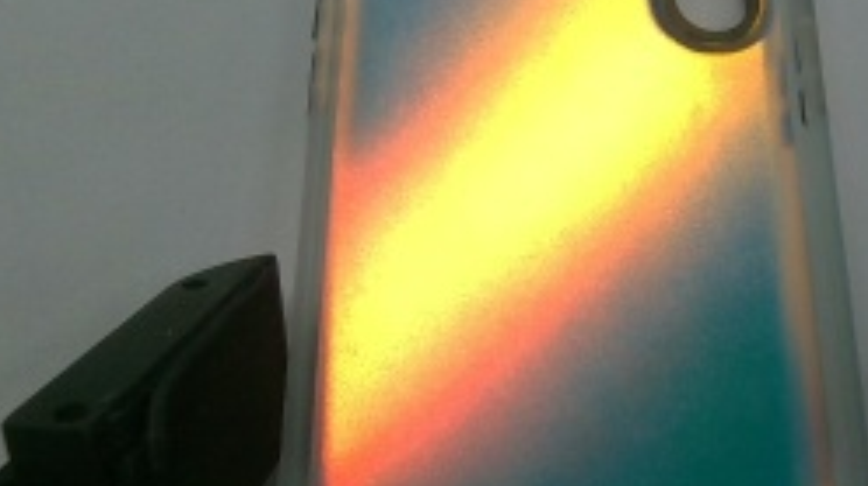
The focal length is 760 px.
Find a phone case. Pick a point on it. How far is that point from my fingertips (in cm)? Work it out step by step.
Where the fingertips would meet: pixel (604, 326), depth ≈ 11.2 cm
Phone case: pixel (565, 337), depth ≈ 10.6 cm
Ahead = object depth − fingertip depth = 10.6 − 11.2 = -0.6 cm
Right of the fingertips ≈ -0.6 cm
Down from the fingertips ≈ 0.1 cm
Distance = √(ahead² + right² + down²) = √((-0.6)² + (-0.6)² + 0.1²) = 0.9 cm
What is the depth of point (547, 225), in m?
0.110
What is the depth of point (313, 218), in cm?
10.7
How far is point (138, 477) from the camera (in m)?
0.062
